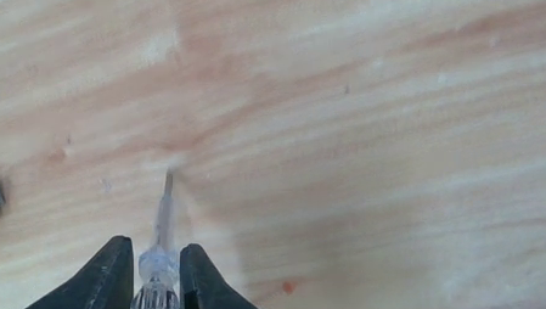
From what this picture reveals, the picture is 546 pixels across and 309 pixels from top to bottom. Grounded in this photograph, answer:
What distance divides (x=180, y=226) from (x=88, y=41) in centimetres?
9.7

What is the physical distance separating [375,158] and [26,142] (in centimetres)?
15.2

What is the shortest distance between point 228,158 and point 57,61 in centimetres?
9.8

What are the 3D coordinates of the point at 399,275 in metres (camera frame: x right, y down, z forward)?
(0.041, 0.041, 0.182)

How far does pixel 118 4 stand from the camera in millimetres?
231

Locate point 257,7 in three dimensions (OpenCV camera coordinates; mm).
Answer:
(-7, -58, 215)

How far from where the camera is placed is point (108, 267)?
0.365ft

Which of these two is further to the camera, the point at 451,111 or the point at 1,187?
the point at 1,187

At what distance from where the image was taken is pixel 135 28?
22.6 cm

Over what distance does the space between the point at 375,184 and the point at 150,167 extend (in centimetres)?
8.7

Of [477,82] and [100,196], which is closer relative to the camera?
[477,82]

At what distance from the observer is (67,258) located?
0.685 ft

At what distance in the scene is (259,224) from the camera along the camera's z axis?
195 mm

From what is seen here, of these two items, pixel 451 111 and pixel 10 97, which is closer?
pixel 451 111

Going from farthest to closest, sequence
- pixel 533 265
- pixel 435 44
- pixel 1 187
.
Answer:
pixel 1 187
pixel 435 44
pixel 533 265

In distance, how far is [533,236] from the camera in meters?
0.18

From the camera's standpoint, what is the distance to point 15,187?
22.2cm

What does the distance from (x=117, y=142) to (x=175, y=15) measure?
60 millimetres

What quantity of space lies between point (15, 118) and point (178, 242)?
0.339 feet

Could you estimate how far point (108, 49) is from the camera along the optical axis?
22.7cm

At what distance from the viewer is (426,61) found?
196 mm

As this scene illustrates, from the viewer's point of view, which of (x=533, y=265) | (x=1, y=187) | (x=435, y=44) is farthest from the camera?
(x=1, y=187)

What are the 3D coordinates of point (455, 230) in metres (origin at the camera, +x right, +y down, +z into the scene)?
(0.058, 0.025, 0.182)
